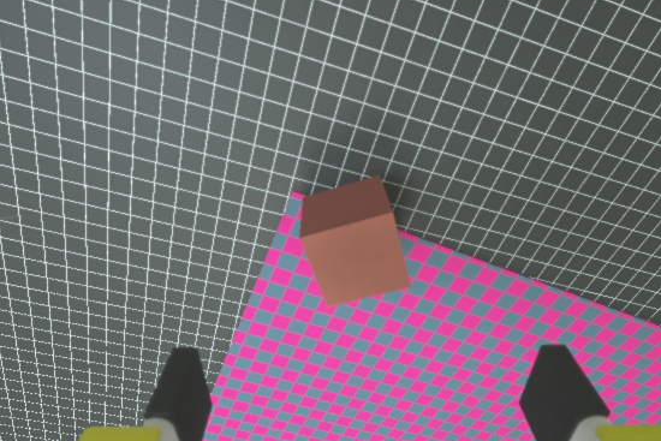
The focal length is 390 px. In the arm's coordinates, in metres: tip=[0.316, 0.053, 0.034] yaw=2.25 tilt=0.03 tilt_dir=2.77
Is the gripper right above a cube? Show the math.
Cube: at (352, 242)
Going straight down, the gripper lands at: (349, 248)
Offset right in the image ≈ 0.001 m
Offset up in the image ≈ 0.003 m
Image right, in the arm's axes = (cos(yaw), sin(yaw)) = (cos(2.25), sin(2.25)) = (-0.628, 0.778)
Image up, in the arm's axes = (-sin(yaw), cos(yaw)) = (-0.778, -0.628)
Move = offset right * image right + offset up * image up = 0.001 * (-0.628, 0.778) + 0.003 * (-0.778, -0.628) = (-0.003, -0.001) m
Target = tip + move = (0.316, 0.053) + (-0.003, -0.001) = (0.313, 0.052) m
Distance to move = sqrt((-0.003)^2 + (-0.001)^2) = 0.003 m
Lined up (within 0.02 m)? 0.003 < 0.02, so yes
